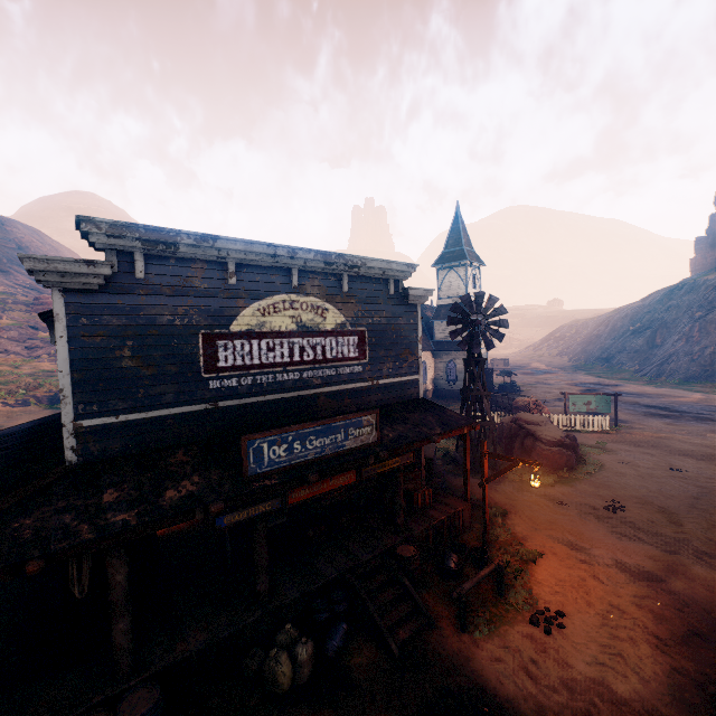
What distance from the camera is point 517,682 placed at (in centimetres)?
668

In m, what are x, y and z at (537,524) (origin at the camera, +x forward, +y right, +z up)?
(12.15, 6.09, -5.64)

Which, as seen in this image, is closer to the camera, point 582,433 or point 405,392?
point 405,392

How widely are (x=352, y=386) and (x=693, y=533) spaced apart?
11.7 m

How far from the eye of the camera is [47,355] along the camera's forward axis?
3681 cm

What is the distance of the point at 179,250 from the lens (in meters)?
7.76

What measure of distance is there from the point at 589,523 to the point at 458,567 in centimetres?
560

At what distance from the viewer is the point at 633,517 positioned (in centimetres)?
1234

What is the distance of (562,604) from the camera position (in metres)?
8.58

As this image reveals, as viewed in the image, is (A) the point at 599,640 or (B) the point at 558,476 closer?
(A) the point at 599,640

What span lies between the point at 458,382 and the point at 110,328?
32130 millimetres

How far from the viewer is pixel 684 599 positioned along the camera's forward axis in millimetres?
8602

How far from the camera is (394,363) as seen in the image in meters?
12.1

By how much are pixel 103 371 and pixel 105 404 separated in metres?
0.65

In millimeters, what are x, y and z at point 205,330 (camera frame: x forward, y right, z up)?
(8320, -3549, 637)

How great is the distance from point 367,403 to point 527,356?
6916 centimetres

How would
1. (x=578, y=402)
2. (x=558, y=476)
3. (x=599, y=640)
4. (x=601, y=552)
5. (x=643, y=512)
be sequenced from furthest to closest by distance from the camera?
(x=578, y=402), (x=558, y=476), (x=643, y=512), (x=601, y=552), (x=599, y=640)

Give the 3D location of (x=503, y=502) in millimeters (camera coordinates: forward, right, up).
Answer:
(13430, 5477, -5435)

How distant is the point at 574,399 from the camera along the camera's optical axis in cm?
2425

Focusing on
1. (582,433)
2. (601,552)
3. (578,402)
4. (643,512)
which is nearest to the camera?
(601,552)

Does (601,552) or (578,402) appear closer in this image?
(601,552)

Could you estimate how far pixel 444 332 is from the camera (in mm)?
36188

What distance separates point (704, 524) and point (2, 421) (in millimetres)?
37543
